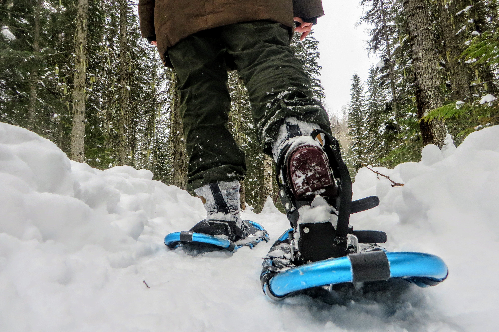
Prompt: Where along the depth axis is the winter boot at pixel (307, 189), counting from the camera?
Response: Around 0.620 meters

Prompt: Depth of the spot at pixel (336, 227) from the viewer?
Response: Around 0.597 meters

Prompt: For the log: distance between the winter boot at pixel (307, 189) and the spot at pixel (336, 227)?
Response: Around 0.090 meters

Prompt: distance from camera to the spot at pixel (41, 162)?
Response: Around 0.676 meters

